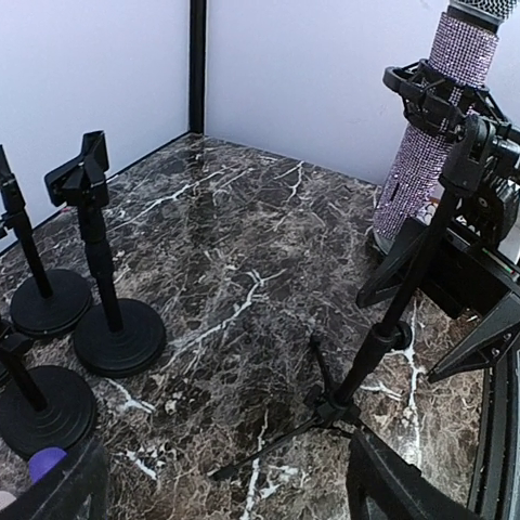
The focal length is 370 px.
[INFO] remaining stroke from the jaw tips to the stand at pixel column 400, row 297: 13 centimeters
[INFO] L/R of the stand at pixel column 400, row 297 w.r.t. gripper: right
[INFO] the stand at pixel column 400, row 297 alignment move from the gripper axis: right by 11 centimeters; down by 2 centimeters
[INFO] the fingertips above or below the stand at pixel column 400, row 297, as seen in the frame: below
